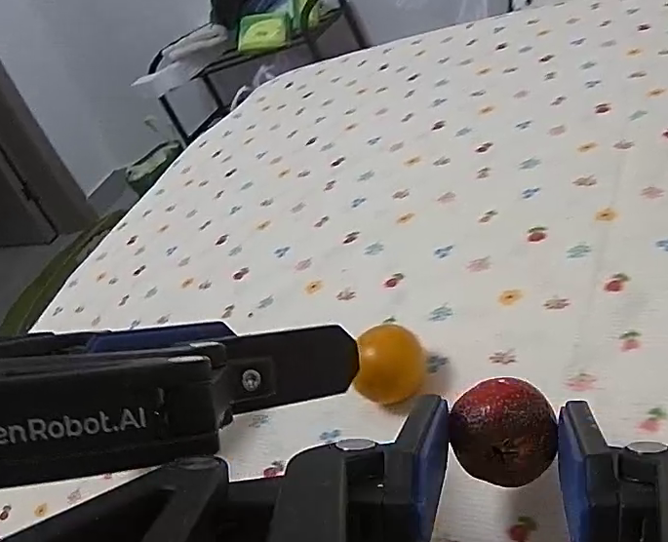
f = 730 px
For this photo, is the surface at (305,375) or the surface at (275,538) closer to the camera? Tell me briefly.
It's the surface at (275,538).
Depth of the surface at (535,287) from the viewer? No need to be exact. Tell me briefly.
The depth is 23cm.
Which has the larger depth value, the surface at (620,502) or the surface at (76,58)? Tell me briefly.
Farther: the surface at (76,58)
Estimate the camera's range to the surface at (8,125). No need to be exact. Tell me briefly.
Around 258cm.
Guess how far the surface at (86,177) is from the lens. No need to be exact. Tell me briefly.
The depth is 282cm.
